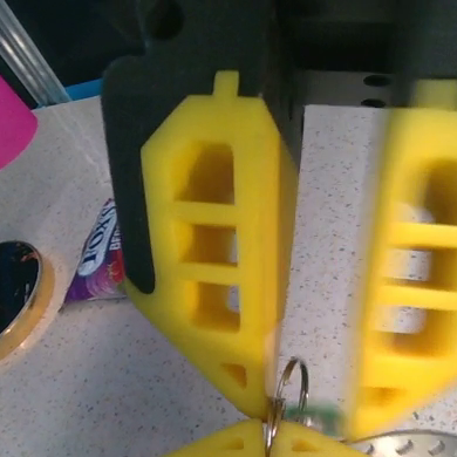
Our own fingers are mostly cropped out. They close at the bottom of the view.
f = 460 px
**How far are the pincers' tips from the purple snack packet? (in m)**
About 0.350 m

